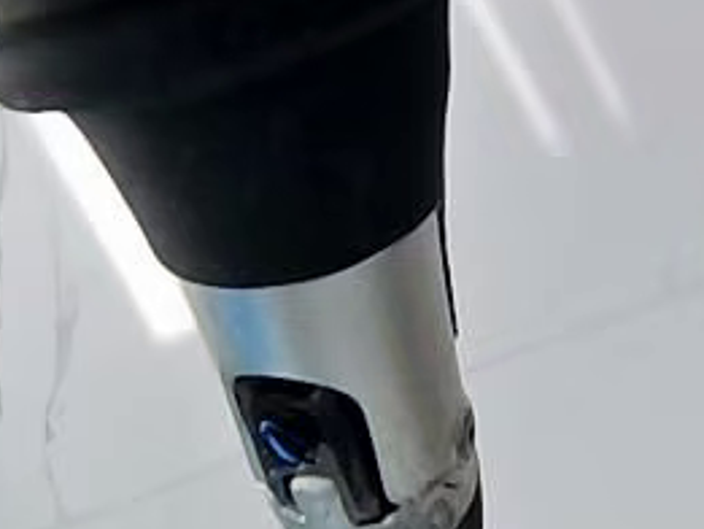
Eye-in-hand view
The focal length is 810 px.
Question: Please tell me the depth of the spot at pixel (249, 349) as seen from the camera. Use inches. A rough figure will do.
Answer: 3 inches

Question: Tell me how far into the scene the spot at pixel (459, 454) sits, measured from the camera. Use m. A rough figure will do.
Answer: 0.08 meters

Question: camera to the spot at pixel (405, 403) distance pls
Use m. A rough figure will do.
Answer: 0.07 meters

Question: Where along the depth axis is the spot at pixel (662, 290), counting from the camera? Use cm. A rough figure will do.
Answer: 57 centimeters

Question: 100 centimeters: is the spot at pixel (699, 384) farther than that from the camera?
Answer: no

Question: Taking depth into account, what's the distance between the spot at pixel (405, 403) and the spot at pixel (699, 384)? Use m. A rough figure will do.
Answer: 0.56 meters

